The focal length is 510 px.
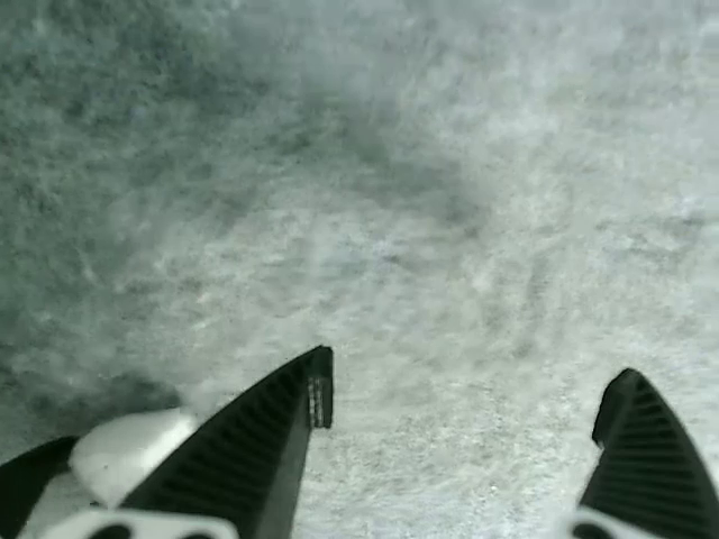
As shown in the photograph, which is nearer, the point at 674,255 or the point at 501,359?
the point at 674,255

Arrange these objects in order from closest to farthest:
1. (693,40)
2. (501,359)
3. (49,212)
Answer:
(693,40)
(49,212)
(501,359)

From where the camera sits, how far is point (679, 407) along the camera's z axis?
179 mm

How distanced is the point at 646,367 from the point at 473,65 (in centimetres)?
11.6

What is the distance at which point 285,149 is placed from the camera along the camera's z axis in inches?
5.26

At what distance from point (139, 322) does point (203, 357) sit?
0.023 meters

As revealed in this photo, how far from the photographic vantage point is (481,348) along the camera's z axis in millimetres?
167

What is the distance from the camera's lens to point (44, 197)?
0.141 m

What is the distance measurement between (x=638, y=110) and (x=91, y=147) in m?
0.141

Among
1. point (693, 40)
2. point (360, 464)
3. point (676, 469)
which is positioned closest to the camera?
point (676, 469)

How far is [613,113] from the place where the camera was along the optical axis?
0.422 feet

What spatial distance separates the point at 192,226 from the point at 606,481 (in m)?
0.119

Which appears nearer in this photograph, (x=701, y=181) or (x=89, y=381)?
(x=701, y=181)

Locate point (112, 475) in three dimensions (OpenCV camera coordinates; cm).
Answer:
(-8.4, 6.6, 16.4)

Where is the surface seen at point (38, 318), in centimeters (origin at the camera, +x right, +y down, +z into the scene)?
(-10.7, 1.5, 16.2)

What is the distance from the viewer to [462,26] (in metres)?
0.119

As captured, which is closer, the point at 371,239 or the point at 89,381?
the point at 371,239

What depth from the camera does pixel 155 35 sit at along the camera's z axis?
12.0cm

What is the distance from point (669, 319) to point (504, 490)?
95mm

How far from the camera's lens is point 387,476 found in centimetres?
20.2

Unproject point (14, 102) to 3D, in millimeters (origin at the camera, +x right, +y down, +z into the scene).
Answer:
(-91, -43, 128)

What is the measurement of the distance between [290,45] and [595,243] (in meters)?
0.099

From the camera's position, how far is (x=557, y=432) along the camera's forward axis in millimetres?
187
